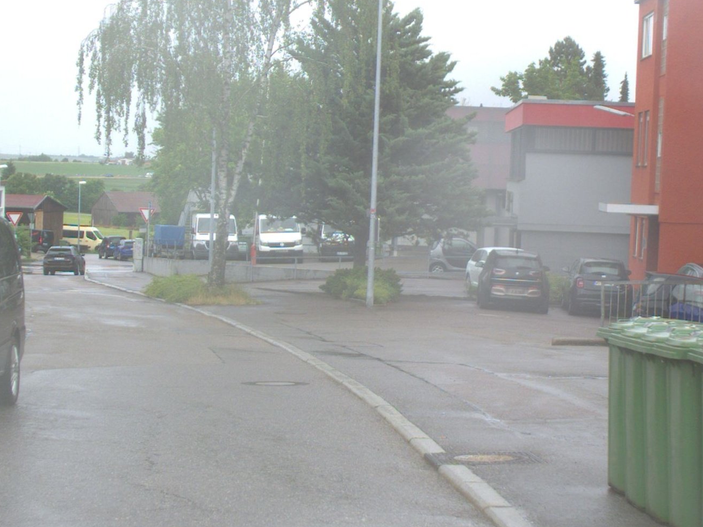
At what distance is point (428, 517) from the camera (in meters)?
10.8

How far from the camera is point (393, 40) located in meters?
47.5

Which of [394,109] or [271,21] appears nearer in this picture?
[394,109]

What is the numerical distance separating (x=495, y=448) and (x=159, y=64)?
1374 inches

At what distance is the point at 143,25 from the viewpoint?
47694mm

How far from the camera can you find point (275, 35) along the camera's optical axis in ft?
172

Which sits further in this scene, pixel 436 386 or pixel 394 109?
pixel 394 109

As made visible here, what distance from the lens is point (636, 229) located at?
65834 mm

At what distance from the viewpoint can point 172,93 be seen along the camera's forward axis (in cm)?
4691

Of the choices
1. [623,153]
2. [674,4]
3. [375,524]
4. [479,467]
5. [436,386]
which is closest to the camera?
[375,524]

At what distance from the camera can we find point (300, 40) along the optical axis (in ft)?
157

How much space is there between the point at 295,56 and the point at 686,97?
40.9ft

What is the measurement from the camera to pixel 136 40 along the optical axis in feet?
166

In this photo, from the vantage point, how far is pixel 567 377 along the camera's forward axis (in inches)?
856

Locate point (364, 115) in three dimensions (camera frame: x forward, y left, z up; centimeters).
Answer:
(5021, -36, 400)

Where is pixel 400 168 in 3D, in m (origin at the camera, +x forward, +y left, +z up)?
(49.79, -1.32, 2.56)

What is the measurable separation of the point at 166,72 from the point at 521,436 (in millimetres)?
33230

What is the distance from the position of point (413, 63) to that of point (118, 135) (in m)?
8.06

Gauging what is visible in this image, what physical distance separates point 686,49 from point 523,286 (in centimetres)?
996

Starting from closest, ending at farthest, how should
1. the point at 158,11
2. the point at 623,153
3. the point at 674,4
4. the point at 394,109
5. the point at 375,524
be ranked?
1. the point at 375,524
2. the point at 394,109
3. the point at 158,11
4. the point at 674,4
5. the point at 623,153

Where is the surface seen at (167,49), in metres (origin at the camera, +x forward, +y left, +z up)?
(50.02, 4.99, 5.79)

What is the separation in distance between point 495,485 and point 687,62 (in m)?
42.4
